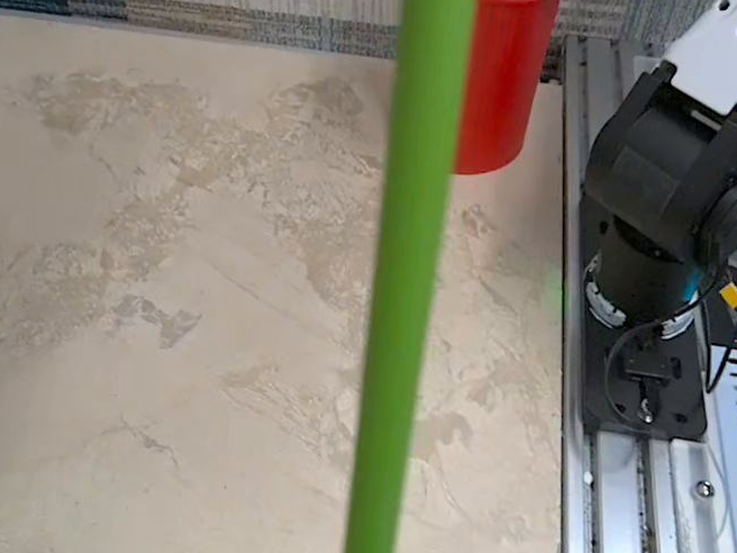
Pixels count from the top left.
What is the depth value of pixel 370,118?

About 0.645 metres

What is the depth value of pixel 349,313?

About 0.507 metres

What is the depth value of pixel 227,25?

About 0.790 metres

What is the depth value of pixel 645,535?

About 0.412 metres

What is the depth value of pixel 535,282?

About 0.530 metres

